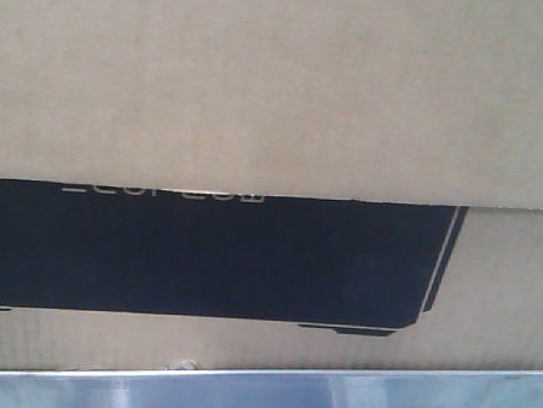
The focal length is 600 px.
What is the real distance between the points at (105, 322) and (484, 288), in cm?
17.5
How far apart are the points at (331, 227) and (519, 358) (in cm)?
12.7
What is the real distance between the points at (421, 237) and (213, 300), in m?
0.10
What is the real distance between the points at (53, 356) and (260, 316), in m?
0.10
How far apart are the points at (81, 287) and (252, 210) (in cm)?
8.6
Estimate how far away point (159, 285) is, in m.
0.27
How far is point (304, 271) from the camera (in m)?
0.27
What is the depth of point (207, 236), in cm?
25.7
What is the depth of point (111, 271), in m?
0.27
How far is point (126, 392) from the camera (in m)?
0.30
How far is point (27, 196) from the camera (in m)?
0.24
